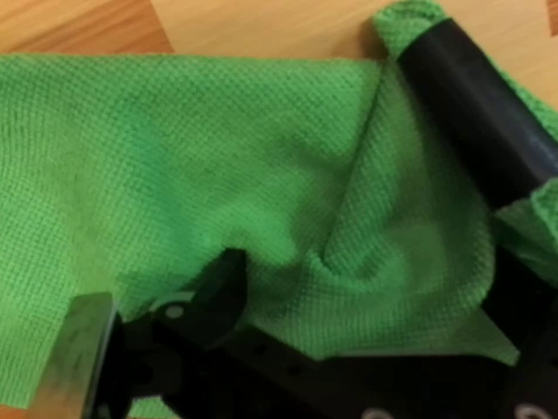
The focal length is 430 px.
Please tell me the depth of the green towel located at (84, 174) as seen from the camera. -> The green towel located at (84, 174) sits about 13.4 cm away.
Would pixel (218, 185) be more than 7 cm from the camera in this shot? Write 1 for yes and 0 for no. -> 1
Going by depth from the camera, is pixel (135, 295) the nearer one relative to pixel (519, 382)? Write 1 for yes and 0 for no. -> 0
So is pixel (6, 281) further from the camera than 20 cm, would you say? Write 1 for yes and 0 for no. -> 0
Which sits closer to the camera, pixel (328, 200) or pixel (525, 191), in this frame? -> Pixel (525, 191) is the nearer one.
